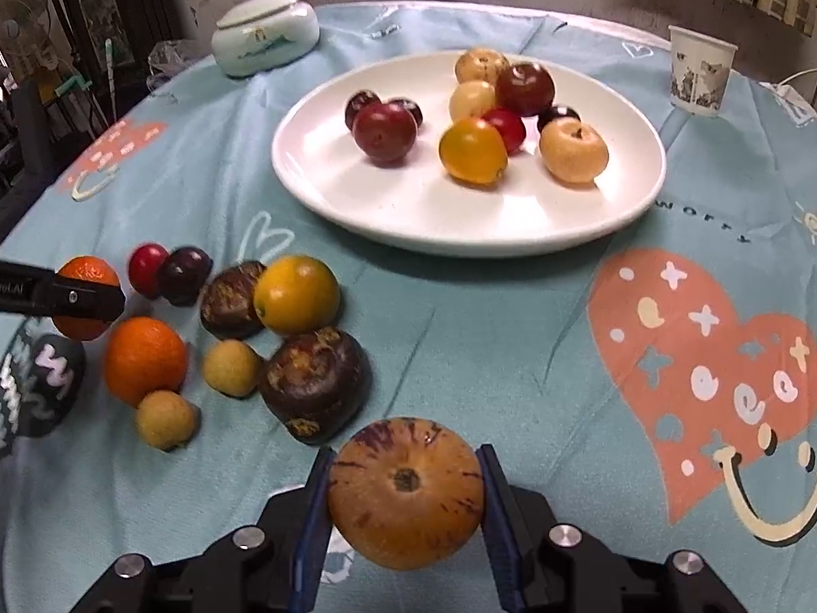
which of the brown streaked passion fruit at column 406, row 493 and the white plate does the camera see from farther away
the white plate
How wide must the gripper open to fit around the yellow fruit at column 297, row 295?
4.0 cm
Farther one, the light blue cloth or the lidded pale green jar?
the lidded pale green jar
